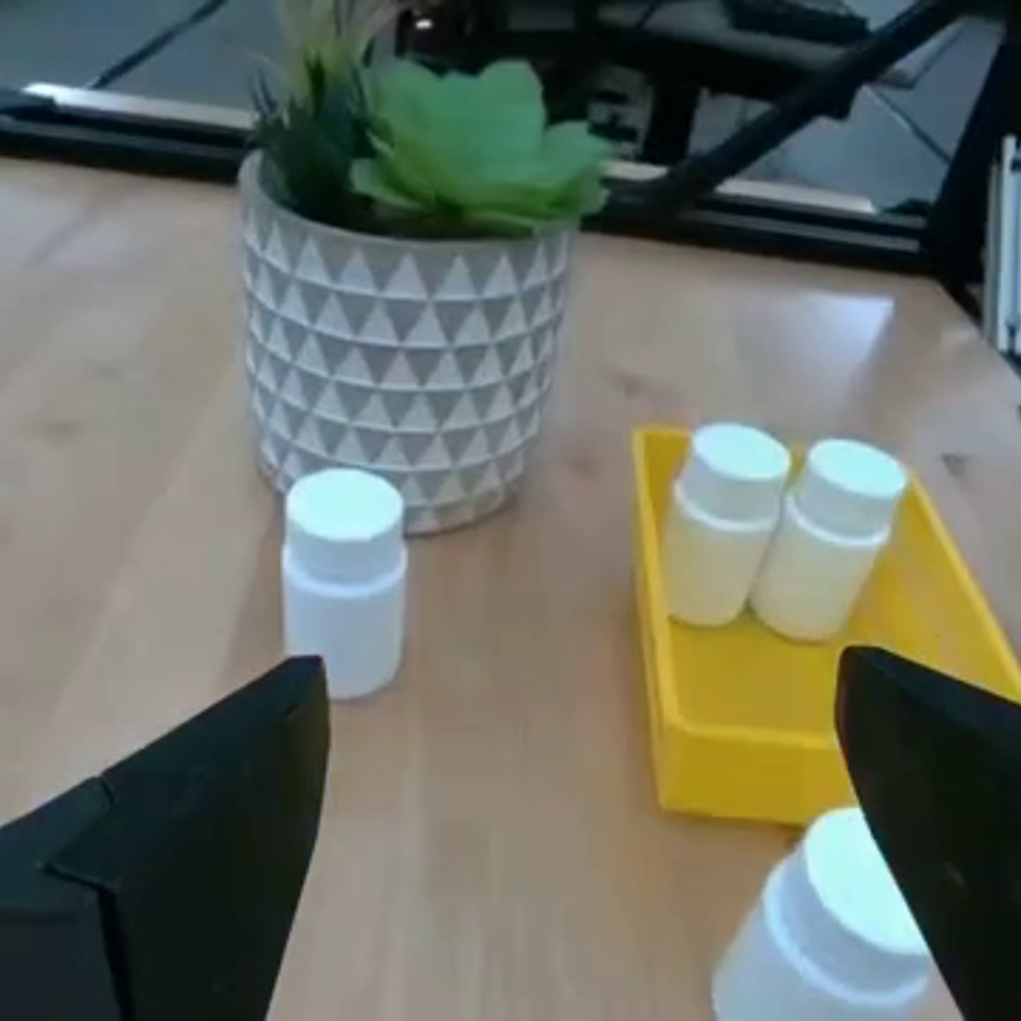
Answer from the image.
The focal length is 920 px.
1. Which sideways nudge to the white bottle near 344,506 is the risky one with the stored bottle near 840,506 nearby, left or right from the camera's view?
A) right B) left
A)
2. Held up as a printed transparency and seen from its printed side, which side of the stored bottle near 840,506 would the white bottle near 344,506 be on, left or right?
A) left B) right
A)
